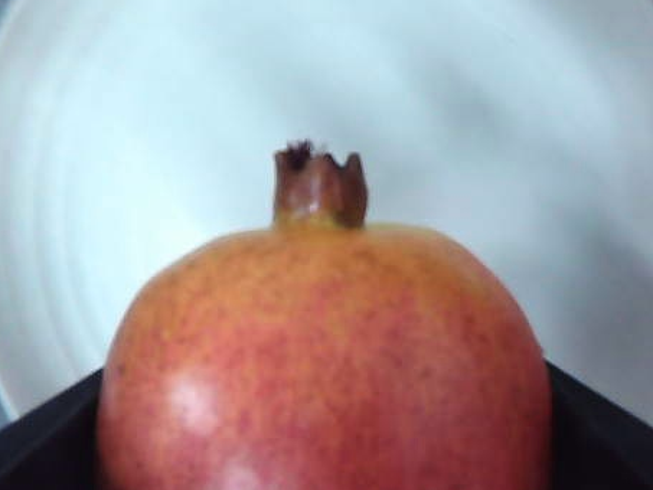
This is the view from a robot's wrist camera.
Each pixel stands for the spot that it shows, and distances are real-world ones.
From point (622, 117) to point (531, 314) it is 59 millimetres.
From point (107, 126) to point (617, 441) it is 173 millimetres.
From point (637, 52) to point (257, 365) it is 147 millimetres.
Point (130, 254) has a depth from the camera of 205 millimetres.
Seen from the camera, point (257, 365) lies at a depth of 82 millimetres.
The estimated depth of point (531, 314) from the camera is 180 millimetres.
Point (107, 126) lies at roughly 206 millimetres from the camera.
